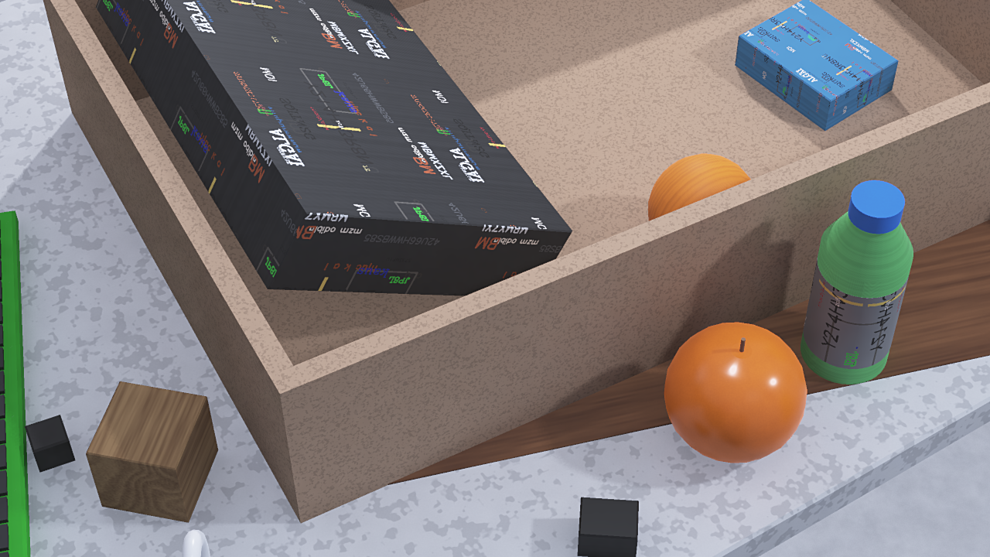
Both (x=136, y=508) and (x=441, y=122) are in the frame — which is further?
(x=441, y=122)

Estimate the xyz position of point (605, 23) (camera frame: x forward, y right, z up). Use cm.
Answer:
(128.0, 8.3, 19.1)

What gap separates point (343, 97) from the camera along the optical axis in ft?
3.509

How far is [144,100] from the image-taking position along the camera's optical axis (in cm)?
122.6

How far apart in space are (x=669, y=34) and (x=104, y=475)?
549 mm

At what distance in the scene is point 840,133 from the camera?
3.930ft

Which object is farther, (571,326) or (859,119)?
(859,119)

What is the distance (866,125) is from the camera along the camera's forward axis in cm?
120.3

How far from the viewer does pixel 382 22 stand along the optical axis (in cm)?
118.9

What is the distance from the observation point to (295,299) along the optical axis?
1097mm

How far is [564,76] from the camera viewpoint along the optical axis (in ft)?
4.068

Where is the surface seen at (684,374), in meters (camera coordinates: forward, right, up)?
(0.975, 0.108, -0.054)

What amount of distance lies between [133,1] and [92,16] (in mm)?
73

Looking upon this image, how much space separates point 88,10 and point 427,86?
235 millimetres

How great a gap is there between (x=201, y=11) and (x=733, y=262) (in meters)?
0.367

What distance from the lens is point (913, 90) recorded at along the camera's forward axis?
1228mm

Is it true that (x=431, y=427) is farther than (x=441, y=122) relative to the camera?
No
